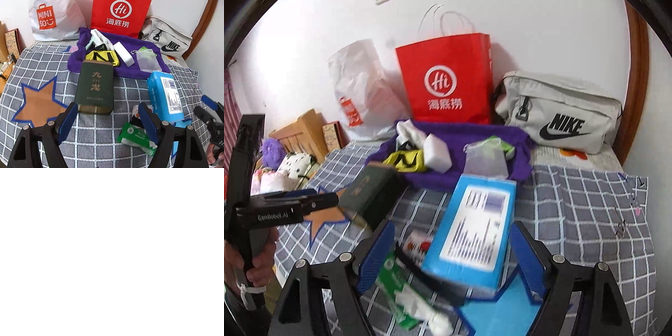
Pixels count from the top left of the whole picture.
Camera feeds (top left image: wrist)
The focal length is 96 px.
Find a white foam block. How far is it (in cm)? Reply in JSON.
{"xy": [123, 52], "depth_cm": 29.7}
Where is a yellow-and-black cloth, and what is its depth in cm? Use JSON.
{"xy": [103, 57], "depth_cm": 30.9}
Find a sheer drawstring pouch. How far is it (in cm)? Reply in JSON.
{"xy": [147, 59], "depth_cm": 34.5}
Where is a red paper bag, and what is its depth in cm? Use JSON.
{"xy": [120, 7], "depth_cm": 29.9}
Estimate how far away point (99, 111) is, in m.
0.196
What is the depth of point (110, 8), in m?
0.304
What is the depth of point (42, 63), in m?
0.275
